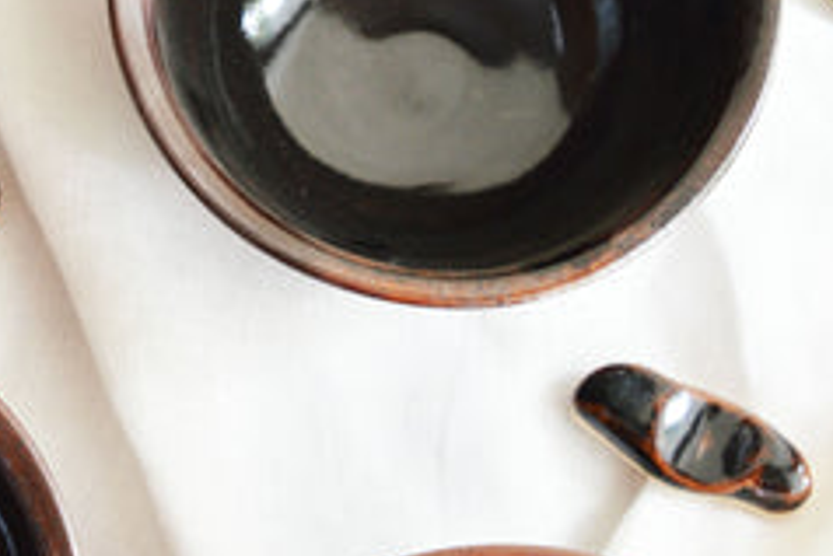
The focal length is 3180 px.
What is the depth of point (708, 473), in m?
0.570
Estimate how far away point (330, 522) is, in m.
0.574
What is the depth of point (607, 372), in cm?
57.4
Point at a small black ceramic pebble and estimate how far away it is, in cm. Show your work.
Location: (691, 438)
Opposite edges: (579, 386), (810, 491)
Size in pixels = sqrt((810 - 579)^2 + (491 - 386)^2) = 254 px
True size: about 4.6 cm
Distance = focal length * true size / size in pixels = 3180 * 4.6 / 254 = 57.6 cm
